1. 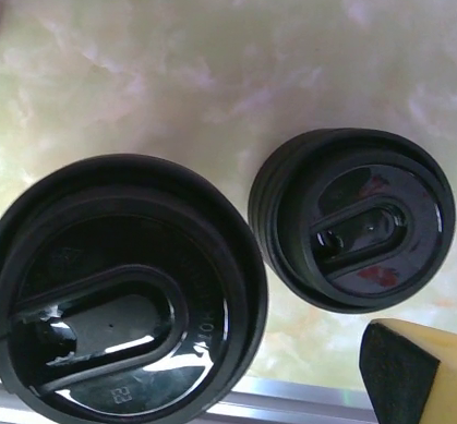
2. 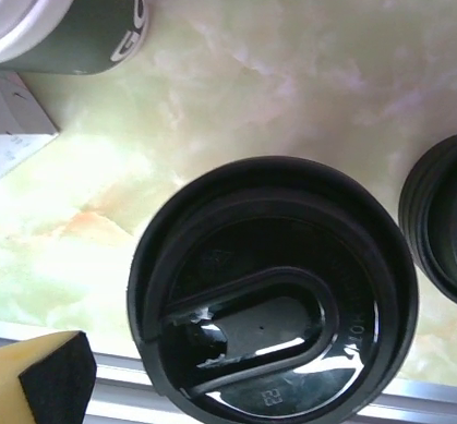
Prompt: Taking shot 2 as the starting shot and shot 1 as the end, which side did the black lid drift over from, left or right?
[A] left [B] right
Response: [B] right

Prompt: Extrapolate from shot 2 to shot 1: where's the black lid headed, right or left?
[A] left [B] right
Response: [A] left

